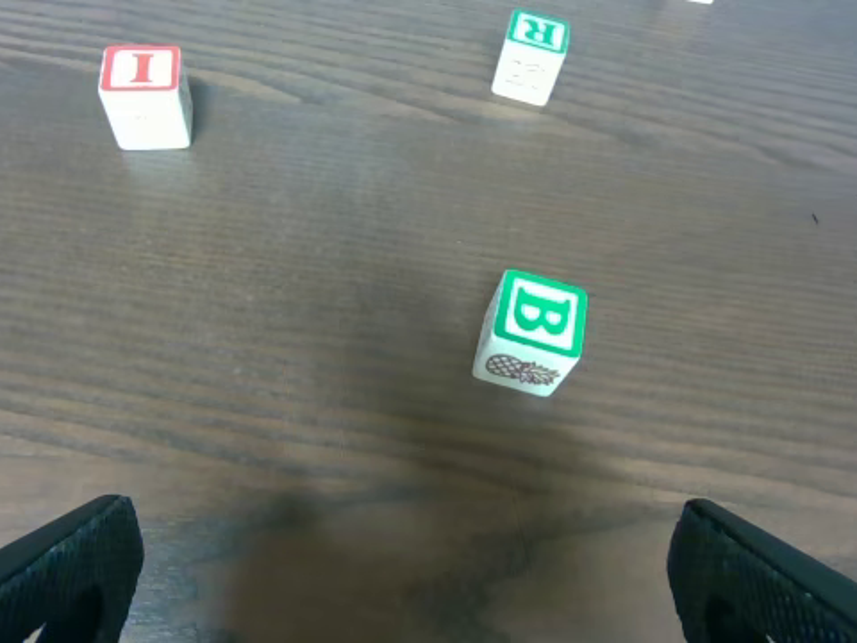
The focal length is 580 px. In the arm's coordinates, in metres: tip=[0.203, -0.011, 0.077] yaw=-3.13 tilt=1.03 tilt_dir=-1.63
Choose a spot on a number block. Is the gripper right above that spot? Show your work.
Number block: at (536, 41)
Where the gripper would land: (358, 598)
Gap right in the picture ≈ 0.071 m
Gap up in the picture ≈ 0.240 m
Picture right, in the arm's axes = (cos(yaw), sin(yaw)) = (cos(-3.13), sin(-3.13)) = (-1.000, -0.012)
Picture up, in the arm's axes = (-sin(yaw), cos(yaw)) = (0.012, -1.000)
Move = gap right · picture right + gap up · picture up = 0.071 · (-1.000, -0.012) + 0.240 · (0.012, -1.000) = (-0.068, -0.241) m
Goal = tip + move = (0.203, -0.011) + (-0.068, -0.241) = (0.135, -0.252) m
Length of the move = √((-0.068)² + (-0.241)²) = 0.250 m
Lined up (within 0.02 m)? 0.250 ≥ 0.02, so no
